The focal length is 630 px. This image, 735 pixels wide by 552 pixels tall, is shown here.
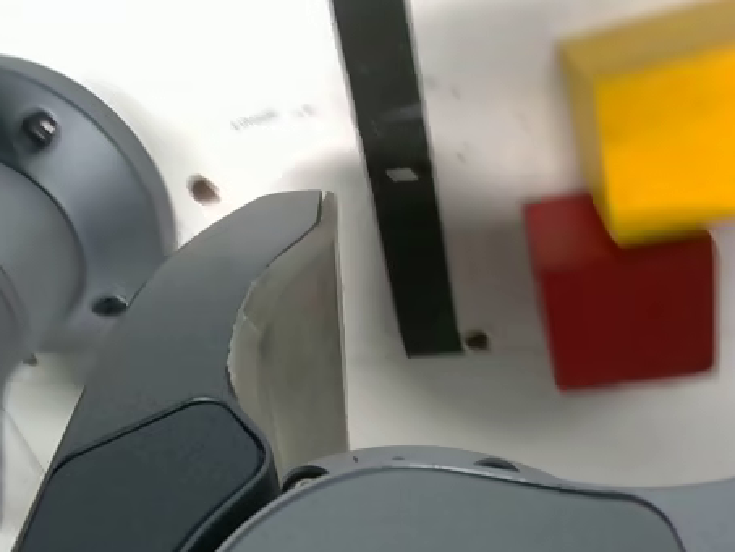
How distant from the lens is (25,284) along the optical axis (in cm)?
16.0

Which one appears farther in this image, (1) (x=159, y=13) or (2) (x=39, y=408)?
(2) (x=39, y=408)

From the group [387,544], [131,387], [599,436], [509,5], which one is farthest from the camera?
[599,436]

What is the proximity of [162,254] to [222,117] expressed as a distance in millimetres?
49

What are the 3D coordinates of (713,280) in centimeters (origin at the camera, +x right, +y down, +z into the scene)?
(8.1, 0.1, 15.2)

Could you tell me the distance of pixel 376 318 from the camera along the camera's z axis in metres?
0.22

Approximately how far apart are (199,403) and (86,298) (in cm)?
14.0

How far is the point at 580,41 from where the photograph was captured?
16.1 cm

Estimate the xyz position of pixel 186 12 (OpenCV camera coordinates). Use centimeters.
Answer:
(-5.0, -7.2, 16.8)

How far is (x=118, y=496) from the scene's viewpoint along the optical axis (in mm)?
65

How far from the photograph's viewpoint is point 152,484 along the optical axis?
0.07 meters

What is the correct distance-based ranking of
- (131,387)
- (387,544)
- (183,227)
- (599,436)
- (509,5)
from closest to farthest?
(387,544), (131,387), (509,5), (183,227), (599,436)

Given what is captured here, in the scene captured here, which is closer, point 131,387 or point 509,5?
point 131,387

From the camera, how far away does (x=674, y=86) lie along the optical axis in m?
0.13

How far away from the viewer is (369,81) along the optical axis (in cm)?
17.4

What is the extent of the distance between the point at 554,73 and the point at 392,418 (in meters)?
0.14

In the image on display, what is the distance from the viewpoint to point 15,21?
173mm

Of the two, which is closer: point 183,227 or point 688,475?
point 183,227

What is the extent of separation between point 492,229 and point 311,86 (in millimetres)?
69

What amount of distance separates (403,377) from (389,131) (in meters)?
0.09

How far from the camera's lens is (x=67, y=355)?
239 mm

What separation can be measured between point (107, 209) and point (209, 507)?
143 millimetres

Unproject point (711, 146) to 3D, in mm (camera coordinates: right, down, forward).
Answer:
(72, -27, 136)
